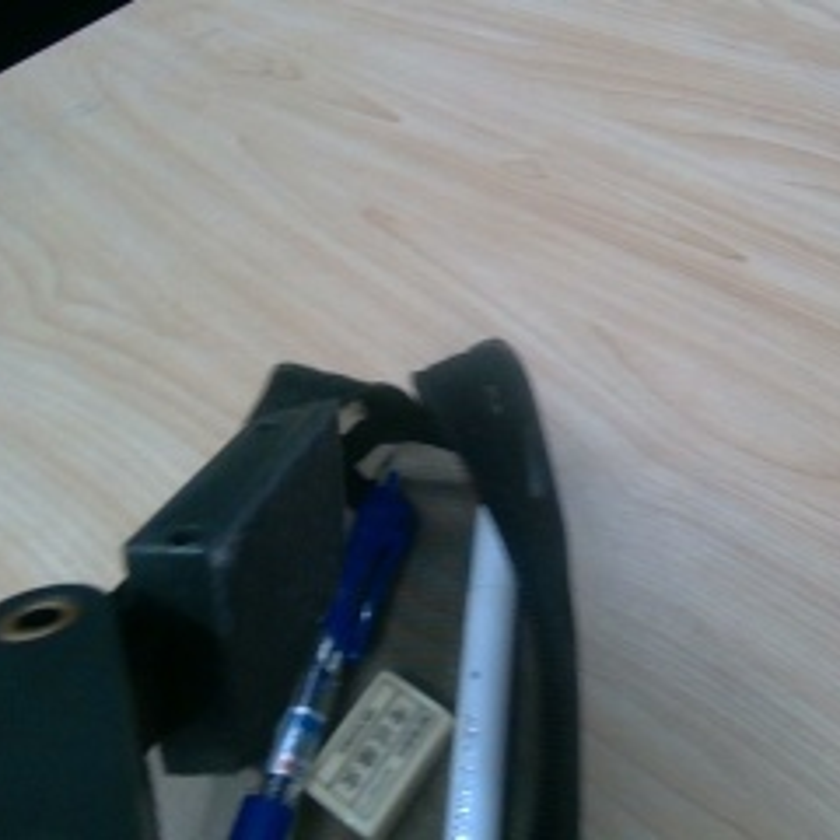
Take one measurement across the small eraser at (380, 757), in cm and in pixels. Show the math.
True size ≈ 2.3 cm
Opposite edges: (340, 729), (418, 783)
Size in pixels = √((418 - 340)² + (783 - 729)²) = 95 px
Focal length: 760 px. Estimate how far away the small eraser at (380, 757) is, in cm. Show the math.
Distance = focal length × true size / size in pixels = 760 × 2.3 / 95 = 18.4 cm
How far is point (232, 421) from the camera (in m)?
0.258
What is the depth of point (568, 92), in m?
0.350
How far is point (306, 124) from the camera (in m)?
0.359
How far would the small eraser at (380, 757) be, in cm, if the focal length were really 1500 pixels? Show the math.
Distance = focal length × true size / size in pixels = 1500 × 2.3 / 95 = 36.3 cm
